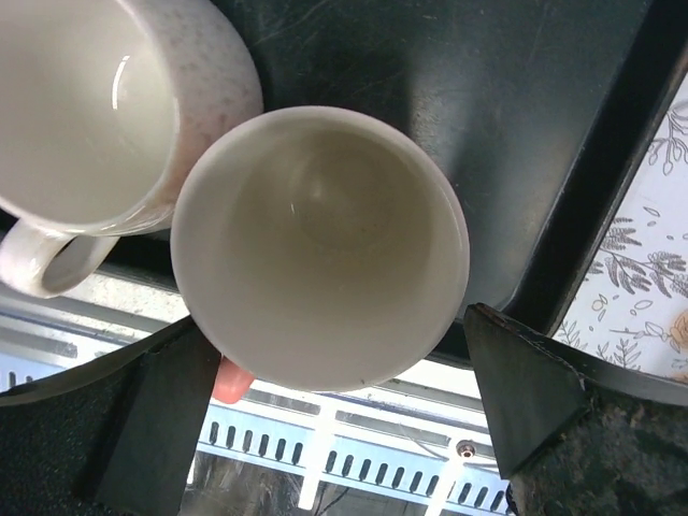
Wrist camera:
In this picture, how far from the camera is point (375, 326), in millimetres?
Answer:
Roughly 140 millimetres.
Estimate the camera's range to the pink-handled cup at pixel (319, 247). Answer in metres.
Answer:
Roughly 0.188 metres.
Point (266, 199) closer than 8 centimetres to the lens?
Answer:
No.
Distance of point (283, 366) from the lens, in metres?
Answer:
Roughly 0.128 metres.
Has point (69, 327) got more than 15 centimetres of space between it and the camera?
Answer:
Yes.
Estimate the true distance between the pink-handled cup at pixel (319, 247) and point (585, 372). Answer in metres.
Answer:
Roughly 0.123 metres.
